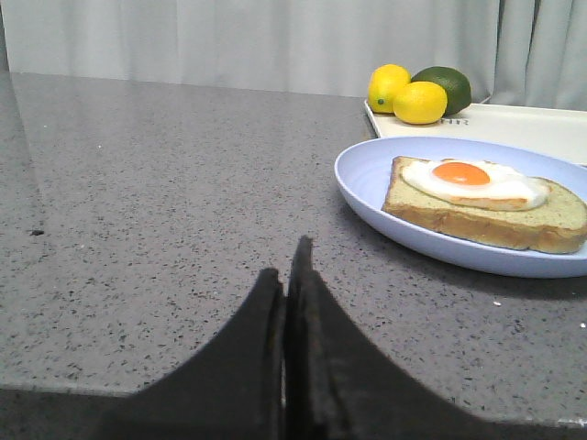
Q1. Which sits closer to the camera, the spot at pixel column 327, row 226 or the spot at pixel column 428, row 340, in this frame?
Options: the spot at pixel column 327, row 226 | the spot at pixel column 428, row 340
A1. the spot at pixel column 428, row 340

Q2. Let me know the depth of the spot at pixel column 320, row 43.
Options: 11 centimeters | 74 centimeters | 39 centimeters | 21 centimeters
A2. 74 centimeters

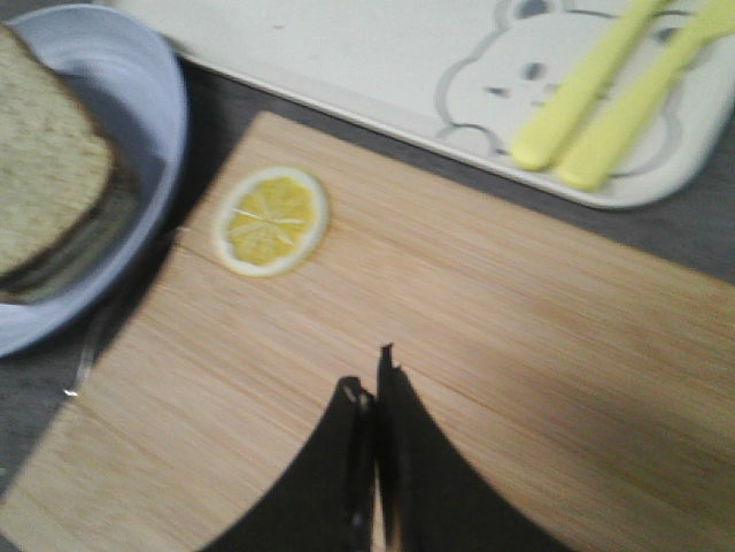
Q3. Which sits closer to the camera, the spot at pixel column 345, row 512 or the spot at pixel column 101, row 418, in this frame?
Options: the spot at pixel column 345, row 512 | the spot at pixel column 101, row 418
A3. the spot at pixel column 345, row 512

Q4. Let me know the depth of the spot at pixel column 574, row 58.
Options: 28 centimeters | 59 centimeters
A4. 28 centimeters

